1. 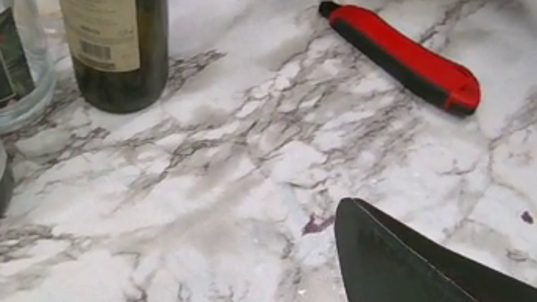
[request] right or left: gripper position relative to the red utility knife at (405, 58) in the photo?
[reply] left
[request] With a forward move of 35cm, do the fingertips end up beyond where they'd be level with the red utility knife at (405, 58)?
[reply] yep
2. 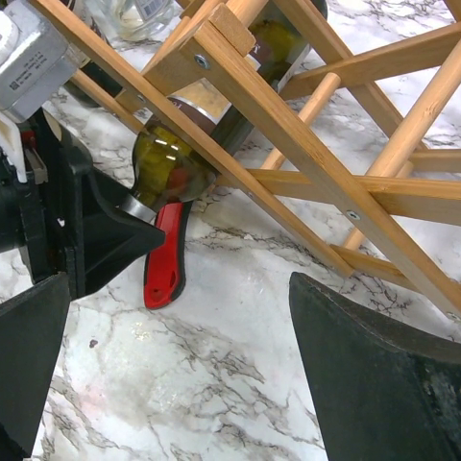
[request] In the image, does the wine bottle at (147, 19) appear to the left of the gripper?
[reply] yep
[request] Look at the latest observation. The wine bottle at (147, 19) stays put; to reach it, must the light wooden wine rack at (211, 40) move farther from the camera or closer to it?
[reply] farther
